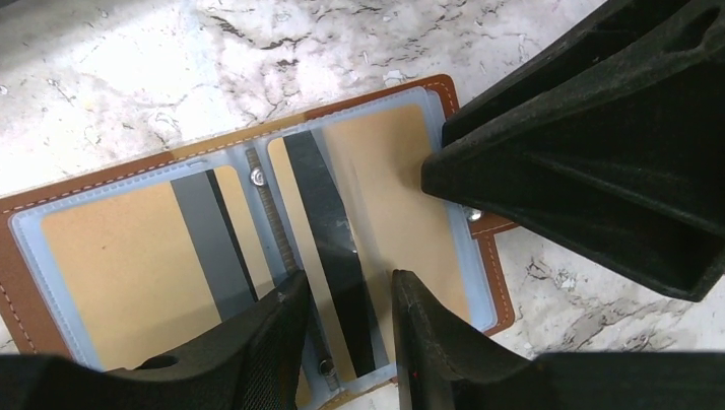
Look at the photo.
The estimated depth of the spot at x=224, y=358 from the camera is 0.074 metres.
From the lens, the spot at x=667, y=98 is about 0.094 metres away.
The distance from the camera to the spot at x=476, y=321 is 0.178 metres.
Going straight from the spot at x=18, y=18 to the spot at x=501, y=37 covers 0.158 metres.
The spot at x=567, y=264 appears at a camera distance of 0.194 metres.
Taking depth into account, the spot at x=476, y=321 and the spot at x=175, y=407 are 0.150 metres apart.
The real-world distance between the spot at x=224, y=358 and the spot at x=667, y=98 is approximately 0.104 metres.
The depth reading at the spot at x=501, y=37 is 0.175 metres.
